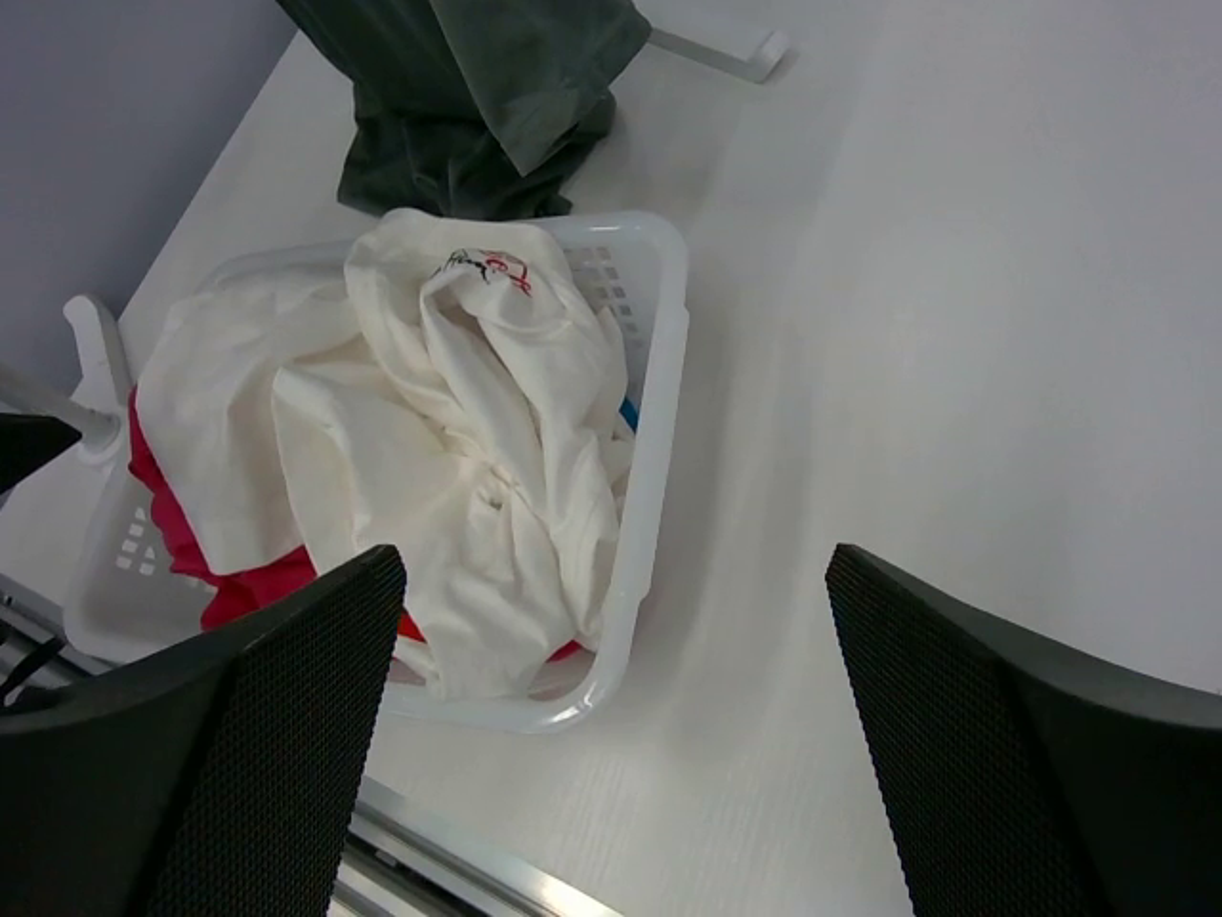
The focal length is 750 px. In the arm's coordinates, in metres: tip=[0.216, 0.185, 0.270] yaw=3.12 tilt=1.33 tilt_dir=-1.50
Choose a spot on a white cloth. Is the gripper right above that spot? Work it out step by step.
White cloth: at (417, 402)
Going straight down, the gripper lands at: (802, 718)
Offset right in the picture ~ -0.152 m
Offset up in the picture ~ 0.140 m
Picture right, in the arm's axes = (cos(yaw), sin(yaw)) = (cos(3.12), sin(3.12)) = (-1.000, 0.022)
Picture up, in the arm's axes = (-sin(yaw), cos(yaw)) = (-0.022, -1.000)
Move = offset right * picture right + offset up * picture up = -0.152 * (-1.000, 0.022) + 0.140 * (-0.022, -1.000) = (0.149, -0.143) m
Goal = tip + move = (0.216, 0.185) + (0.149, -0.143) = (0.365, 0.042) m
Length of the move = sqrt(0.149**2 + (-0.143)**2) = 0.207 m
Lined up (within 0.02 m)? 0.207 >= 0.02, so no
